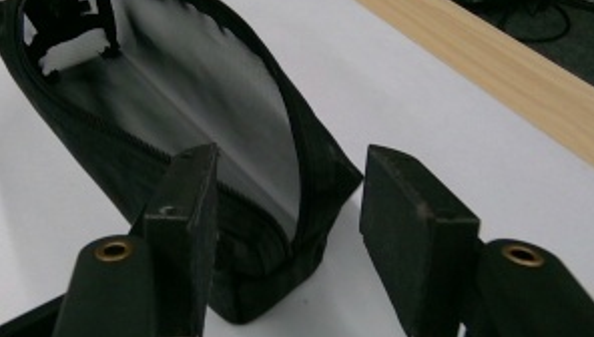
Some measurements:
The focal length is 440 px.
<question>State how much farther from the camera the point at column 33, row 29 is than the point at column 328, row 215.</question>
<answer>5.6 centimetres more distance.</answer>
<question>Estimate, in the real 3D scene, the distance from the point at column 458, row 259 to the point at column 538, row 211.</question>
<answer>My estimate is 18.6 centimetres.</answer>
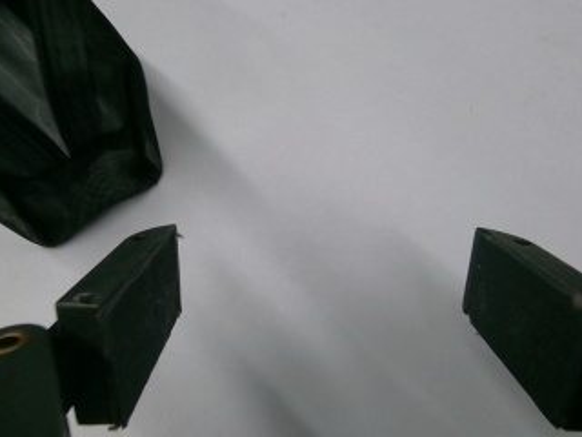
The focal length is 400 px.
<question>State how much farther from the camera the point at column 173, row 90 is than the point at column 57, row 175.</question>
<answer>6.8 centimetres more distance.</answer>
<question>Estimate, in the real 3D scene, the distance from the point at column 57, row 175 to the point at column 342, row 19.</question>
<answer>My estimate is 18.0 centimetres.</answer>
